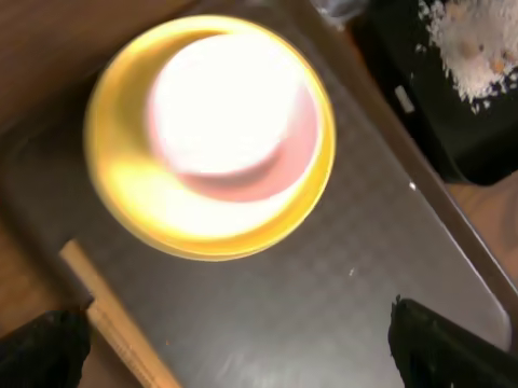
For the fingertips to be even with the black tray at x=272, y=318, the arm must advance 135 mm.
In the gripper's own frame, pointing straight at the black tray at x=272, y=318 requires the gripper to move down.
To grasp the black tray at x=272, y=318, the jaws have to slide right.
